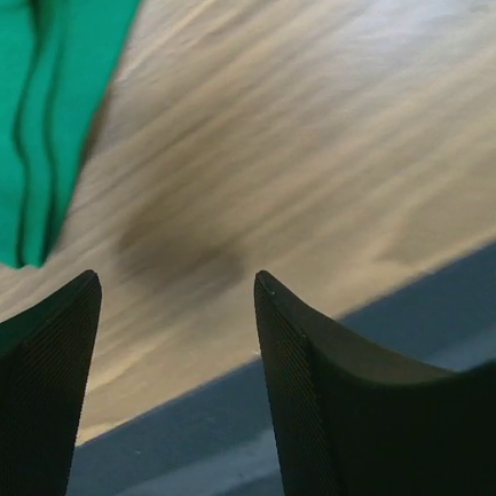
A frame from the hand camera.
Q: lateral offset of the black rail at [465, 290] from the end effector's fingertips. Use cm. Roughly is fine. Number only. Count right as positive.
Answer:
+11
